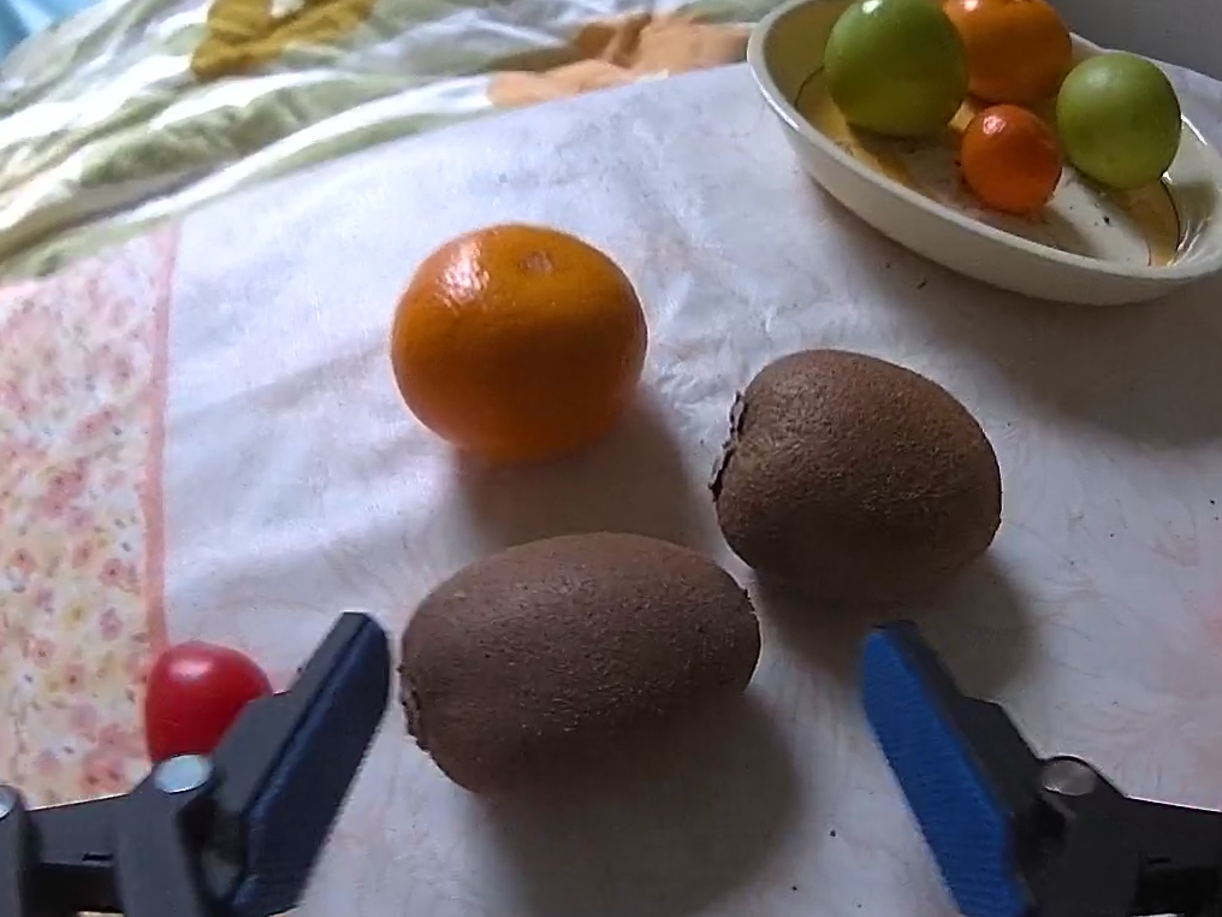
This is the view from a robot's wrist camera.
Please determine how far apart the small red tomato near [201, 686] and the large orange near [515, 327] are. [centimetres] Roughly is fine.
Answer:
roughly 10 cm
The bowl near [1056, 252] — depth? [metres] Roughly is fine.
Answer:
Looks like 0.17 m.
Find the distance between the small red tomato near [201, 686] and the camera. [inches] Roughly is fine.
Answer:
The camera is 5 in from the small red tomato near [201, 686].
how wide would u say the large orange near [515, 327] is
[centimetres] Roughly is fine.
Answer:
Maybe 5 cm.
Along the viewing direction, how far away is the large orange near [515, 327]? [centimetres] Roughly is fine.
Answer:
Estimated at 15 cm.
